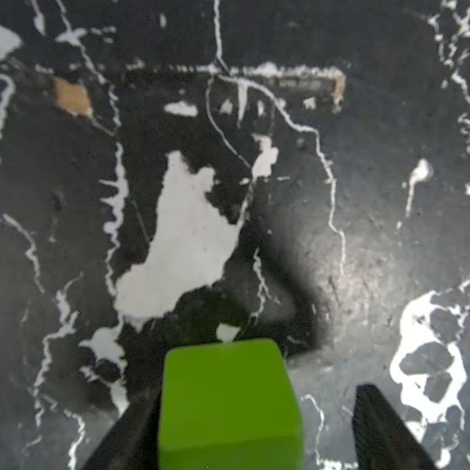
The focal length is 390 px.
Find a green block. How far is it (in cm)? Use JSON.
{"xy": [229, 432], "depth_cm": 7.4}
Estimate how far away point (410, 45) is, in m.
0.092
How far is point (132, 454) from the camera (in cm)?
7.0
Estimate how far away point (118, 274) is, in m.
0.094
